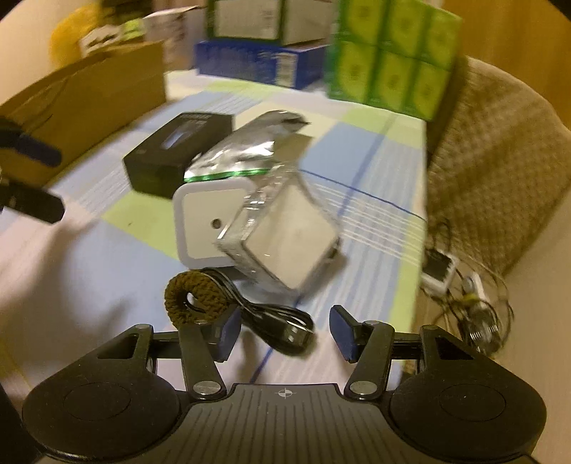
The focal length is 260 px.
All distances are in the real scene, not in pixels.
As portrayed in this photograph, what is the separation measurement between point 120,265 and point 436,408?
9.47 inches

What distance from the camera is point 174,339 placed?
8.6cm

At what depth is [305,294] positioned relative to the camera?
20.6cm

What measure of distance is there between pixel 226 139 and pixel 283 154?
3.90 inches

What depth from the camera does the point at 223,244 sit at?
0.170 m

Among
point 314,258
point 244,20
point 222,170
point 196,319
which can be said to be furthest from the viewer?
point 244,20

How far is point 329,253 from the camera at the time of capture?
0.204 meters

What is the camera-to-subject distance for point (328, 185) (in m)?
0.295

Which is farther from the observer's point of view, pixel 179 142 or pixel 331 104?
pixel 331 104

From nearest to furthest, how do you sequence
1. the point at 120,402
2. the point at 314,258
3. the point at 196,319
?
the point at 120,402 → the point at 196,319 → the point at 314,258

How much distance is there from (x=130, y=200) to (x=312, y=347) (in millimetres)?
239

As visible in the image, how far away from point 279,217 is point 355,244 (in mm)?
100

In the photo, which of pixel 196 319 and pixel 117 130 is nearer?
pixel 196 319

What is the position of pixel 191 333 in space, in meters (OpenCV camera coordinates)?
(-0.032, 0.030, 0.086)

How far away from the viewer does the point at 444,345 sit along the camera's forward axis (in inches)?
2.87

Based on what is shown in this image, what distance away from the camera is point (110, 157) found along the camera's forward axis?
30.9cm

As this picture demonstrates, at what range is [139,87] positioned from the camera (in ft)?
1.142

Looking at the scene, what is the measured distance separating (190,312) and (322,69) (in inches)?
24.37

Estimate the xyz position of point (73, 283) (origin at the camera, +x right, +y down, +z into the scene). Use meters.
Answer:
(-0.192, 0.032, 0.185)

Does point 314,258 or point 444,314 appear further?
point 444,314

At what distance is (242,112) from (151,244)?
0.291 meters

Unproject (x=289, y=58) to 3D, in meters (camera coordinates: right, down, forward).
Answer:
(0.010, -0.377, 0.437)

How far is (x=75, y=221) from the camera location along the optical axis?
23.0 cm
